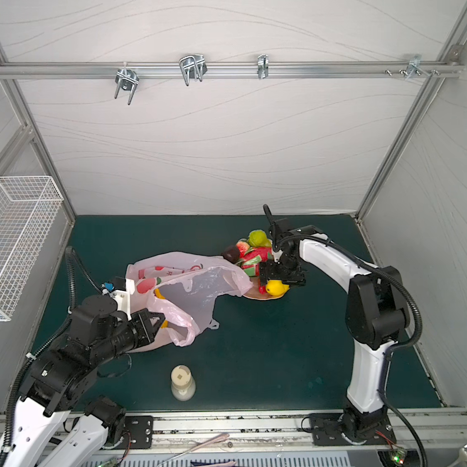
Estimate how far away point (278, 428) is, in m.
0.77
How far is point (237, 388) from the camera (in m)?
0.82
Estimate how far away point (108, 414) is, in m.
0.65
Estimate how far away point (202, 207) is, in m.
1.29
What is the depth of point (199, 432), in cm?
76.6
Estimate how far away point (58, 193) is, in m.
0.81
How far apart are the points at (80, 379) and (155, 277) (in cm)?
33.6
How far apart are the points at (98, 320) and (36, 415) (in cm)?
14.8
